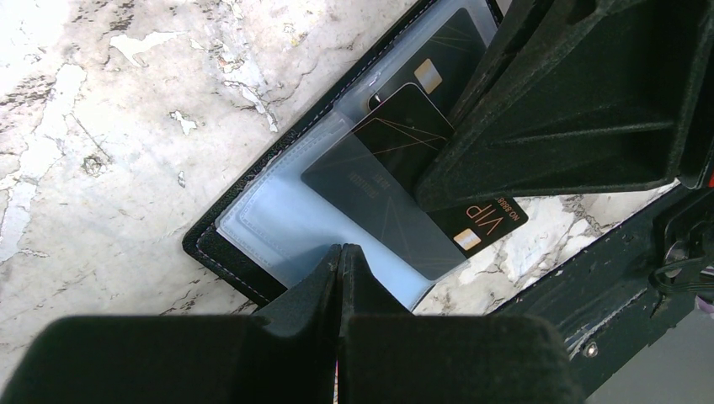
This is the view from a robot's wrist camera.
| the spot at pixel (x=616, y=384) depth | 11 inches |
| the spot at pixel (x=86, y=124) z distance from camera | 4 inches |
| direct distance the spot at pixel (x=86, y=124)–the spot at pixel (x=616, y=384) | 15 inches |
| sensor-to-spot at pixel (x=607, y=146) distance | 5 inches |
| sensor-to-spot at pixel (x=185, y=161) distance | 5 inches |
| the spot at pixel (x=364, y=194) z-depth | 6 inches |
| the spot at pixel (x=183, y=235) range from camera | 5 inches |
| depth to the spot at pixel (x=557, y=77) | 4 inches |
